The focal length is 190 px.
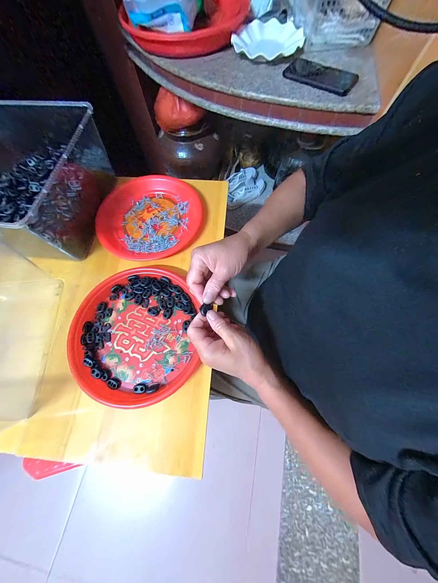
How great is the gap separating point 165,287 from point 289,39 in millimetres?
749

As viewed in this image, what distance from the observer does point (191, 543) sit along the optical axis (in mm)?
623

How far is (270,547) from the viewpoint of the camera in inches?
23.75

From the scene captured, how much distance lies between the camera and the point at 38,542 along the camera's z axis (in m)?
1.282

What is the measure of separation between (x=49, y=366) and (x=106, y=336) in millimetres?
113

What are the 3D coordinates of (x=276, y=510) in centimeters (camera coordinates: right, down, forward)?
(19.5, 73.4, 64.6)

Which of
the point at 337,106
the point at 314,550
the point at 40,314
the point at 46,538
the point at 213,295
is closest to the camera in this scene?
the point at 213,295

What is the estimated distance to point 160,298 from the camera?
0.376 m

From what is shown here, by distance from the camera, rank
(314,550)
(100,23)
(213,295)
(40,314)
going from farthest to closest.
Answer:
(314,550) → (100,23) → (40,314) → (213,295)

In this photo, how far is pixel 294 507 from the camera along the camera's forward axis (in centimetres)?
63.7

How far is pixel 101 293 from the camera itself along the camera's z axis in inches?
14.87

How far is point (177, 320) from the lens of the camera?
36.5 centimetres

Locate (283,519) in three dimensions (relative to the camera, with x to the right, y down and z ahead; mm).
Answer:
(208, 741, 625)

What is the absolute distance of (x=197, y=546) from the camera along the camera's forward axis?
2.039 ft

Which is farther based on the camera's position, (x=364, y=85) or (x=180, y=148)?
(x=180, y=148)

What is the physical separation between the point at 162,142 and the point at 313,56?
0.563 metres

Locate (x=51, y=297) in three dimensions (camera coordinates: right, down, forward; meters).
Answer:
(-0.344, 0.012, 0.395)

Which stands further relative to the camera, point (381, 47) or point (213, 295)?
point (381, 47)

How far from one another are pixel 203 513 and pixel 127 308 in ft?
2.595

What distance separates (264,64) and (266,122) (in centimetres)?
13.7

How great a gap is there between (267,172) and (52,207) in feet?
3.606

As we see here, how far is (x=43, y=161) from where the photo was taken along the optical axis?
1.241 feet
